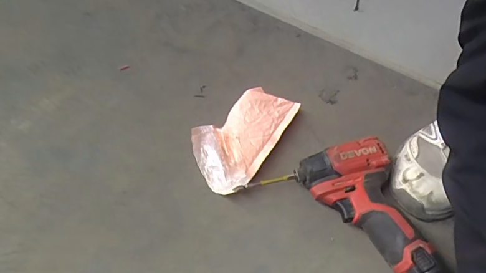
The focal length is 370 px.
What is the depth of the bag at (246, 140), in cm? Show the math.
Opposite edges: (200, 172), (300, 103)
Real size ≈ 17.4 cm
Size in pixels = √((300 - 200)² + (172 - 103)²) = 121 px
Distance from the camera = focal length · real size / size in pixels = 370 · 17.4 / 121 = 53.2 cm
